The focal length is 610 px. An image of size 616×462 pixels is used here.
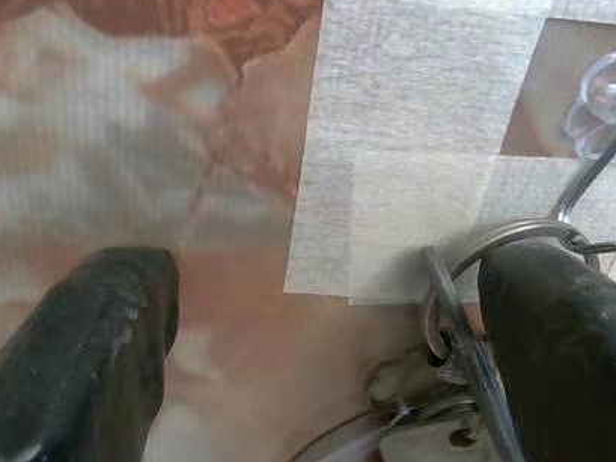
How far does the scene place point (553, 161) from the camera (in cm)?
10.7

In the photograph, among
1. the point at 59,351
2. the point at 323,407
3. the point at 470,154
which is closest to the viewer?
the point at 59,351

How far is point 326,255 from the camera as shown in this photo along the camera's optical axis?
0.112 meters

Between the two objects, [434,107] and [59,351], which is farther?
[434,107]

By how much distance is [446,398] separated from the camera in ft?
0.393

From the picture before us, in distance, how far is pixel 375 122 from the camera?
99 mm

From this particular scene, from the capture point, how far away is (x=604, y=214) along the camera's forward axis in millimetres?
115

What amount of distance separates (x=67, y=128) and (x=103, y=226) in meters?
0.018

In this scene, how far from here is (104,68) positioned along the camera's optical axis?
8.8 cm

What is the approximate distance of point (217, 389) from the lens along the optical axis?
12.6 centimetres

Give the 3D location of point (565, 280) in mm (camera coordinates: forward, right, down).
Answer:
(84, 35, 7)

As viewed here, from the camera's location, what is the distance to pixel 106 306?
7.4cm

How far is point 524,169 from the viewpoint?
0.107 meters

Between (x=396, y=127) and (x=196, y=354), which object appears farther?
(x=196, y=354)

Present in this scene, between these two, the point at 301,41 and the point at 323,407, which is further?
the point at 323,407

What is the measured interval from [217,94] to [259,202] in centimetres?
2.1

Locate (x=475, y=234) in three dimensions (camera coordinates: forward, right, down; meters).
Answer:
(0.113, 0.031, 0.001)

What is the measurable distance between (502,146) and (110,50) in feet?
0.215

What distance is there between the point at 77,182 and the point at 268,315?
0.044 m

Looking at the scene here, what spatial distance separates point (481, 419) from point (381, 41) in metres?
0.071

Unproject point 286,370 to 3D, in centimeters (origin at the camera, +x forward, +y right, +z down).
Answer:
(12.5, -0.5, 2.9)

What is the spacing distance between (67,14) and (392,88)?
0.049m

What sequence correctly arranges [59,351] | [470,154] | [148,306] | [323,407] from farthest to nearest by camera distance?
[323,407] → [470,154] → [148,306] → [59,351]
